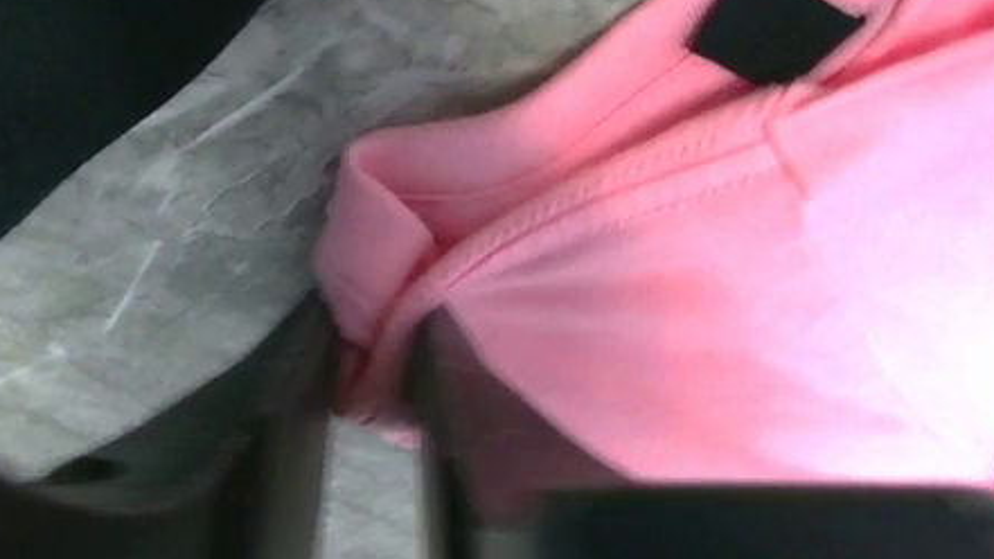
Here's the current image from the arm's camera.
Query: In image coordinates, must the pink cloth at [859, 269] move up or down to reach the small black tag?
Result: up
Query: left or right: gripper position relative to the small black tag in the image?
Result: left
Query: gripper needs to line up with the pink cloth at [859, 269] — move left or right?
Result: right
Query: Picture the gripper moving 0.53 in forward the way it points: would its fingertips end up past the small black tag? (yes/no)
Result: no
